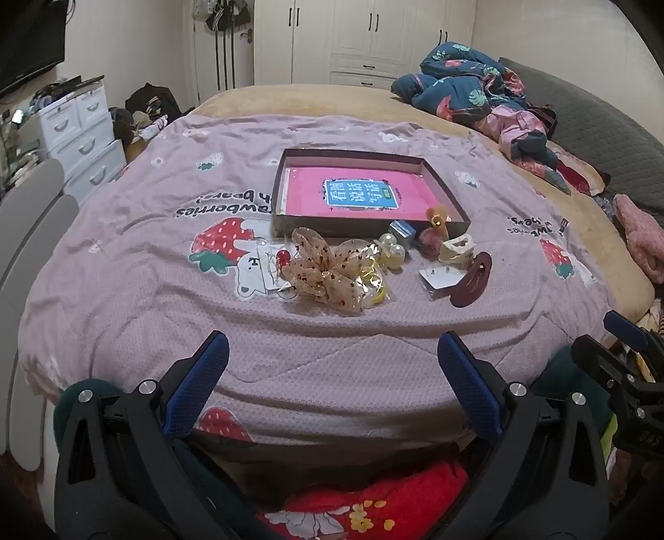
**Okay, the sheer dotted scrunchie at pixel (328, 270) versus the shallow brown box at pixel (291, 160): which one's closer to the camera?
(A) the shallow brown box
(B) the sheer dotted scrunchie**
B

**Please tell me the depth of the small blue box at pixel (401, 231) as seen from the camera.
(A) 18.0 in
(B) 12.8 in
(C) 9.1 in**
B

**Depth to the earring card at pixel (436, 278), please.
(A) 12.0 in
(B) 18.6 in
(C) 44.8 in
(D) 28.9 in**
A

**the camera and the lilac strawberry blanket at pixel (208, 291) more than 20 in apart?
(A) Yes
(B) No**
B

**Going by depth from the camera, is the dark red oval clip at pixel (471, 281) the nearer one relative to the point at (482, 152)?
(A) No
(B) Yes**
B

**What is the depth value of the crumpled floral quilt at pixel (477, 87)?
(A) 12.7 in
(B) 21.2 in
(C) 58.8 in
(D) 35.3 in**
D

